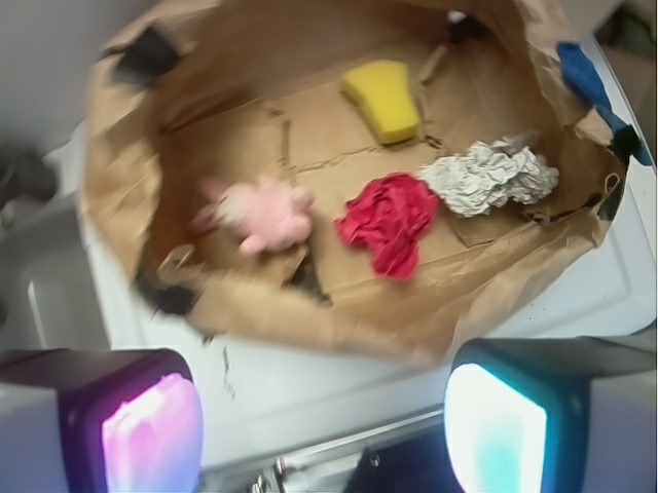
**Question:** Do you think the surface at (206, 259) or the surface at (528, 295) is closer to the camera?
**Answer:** The surface at (528, 295).

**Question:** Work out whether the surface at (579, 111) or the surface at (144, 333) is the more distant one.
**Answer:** The surface at (144, 333).

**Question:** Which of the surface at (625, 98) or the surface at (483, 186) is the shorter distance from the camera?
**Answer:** The surface at (483, 186).

